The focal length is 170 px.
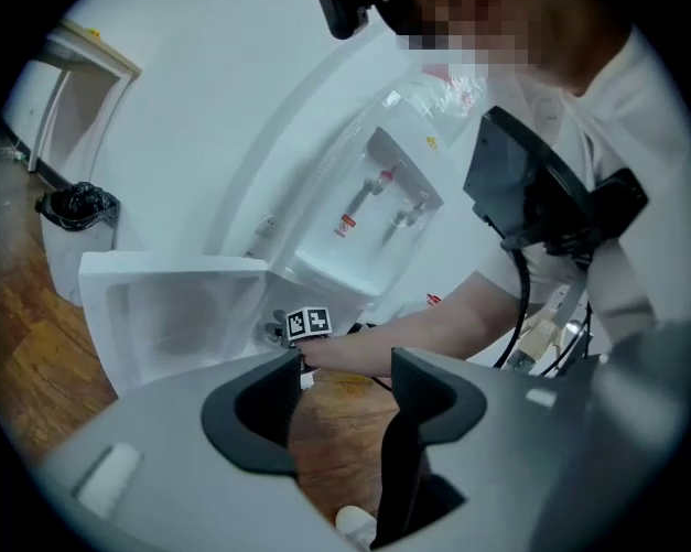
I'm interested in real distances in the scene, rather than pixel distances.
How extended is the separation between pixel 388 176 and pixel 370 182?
40 millimetres

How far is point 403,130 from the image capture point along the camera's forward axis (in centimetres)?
24.8

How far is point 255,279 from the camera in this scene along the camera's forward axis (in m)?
0.292

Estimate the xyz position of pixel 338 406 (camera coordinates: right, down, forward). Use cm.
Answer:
(-2.6, 49.4, 53.9)

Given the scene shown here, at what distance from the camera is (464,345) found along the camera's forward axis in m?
0.206

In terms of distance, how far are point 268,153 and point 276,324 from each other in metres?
0.534

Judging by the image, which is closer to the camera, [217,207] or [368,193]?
[368,193]

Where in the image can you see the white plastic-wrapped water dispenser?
(375, 213)

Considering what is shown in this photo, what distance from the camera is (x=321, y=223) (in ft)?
0.965

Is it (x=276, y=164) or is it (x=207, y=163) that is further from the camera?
(x=276, y=164)

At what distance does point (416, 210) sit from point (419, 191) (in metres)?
0.045

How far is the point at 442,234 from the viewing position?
2.867 feet

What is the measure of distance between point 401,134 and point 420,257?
730 millimetres

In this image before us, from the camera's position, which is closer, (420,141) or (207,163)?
(420,141)

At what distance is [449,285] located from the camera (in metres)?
1.058

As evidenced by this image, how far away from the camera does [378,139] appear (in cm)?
25.0

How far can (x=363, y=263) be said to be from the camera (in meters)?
0.363

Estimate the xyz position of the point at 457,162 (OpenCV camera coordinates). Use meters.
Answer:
(0.643, -0.652, 0.731)
